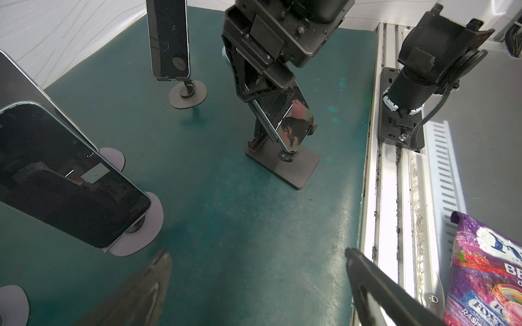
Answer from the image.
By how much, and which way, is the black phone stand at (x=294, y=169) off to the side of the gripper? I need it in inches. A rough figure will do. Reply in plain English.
My estimate is 2 inches right.
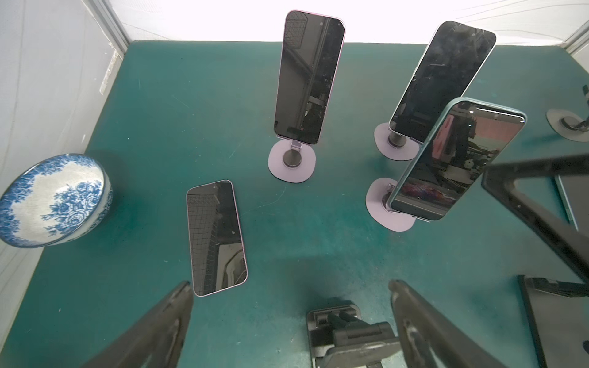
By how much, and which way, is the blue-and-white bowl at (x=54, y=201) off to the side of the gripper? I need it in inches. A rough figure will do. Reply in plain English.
My estimate is 13 inches left.
